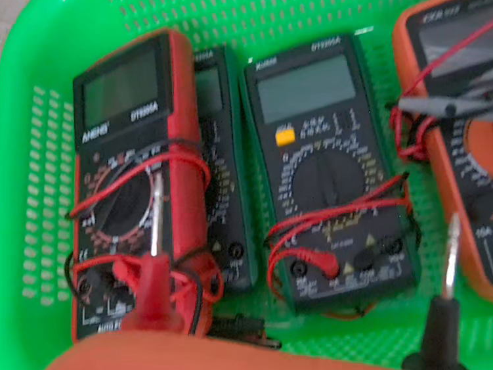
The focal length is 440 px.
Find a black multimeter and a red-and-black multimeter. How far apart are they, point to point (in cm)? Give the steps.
Black multimeter: pixel (226, 195), depth ~ 29.2 cm
Red-and-black multimeter: pixel (139, 137), depth ~ 27.1 cm
Offset across the image ~ 6.1 cm
Depth offset = 29.2 - 27.1 = 2.1 cm
Distance = sqrt(offset across the image**2 + depth offset**2) = sqrt(6.1**2 + 2.1**2) = 6.5 cm
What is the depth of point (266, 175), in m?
0.285
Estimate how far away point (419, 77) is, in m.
0.257
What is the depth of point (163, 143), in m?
0.257
